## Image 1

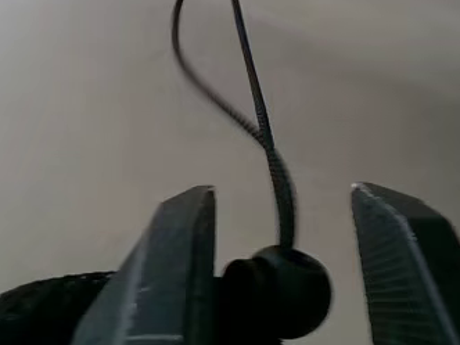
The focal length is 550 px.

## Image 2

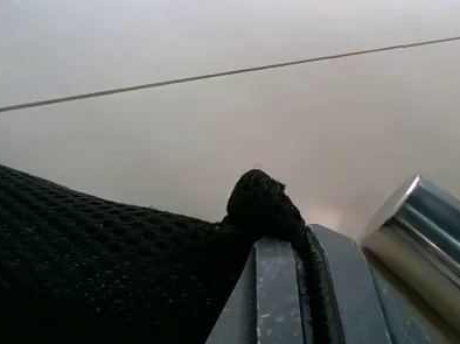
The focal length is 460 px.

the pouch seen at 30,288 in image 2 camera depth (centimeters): 12.1
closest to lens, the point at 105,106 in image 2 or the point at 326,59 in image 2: point at 105,106 in image 2
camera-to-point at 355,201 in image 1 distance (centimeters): 10.0
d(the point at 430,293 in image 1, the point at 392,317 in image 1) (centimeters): 1.4
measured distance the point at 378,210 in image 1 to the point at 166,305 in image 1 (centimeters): 4.1
